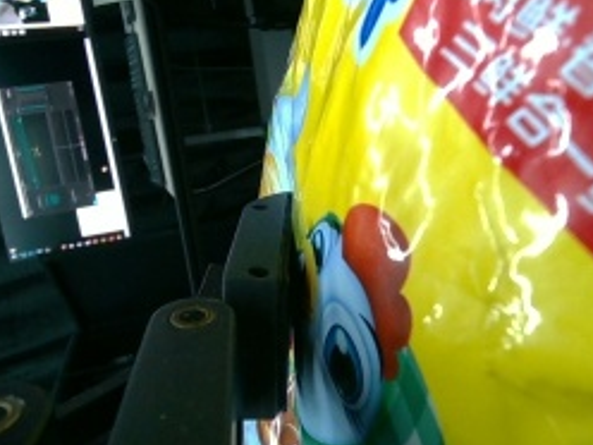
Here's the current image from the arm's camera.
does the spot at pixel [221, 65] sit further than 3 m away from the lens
No
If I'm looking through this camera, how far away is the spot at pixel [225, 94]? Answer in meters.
2.038 m
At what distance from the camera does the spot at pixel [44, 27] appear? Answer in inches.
62.2 in
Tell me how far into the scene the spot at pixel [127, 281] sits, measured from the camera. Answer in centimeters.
180.3 cm
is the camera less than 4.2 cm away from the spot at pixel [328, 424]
No
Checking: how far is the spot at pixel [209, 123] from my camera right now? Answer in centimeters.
202.8 cm
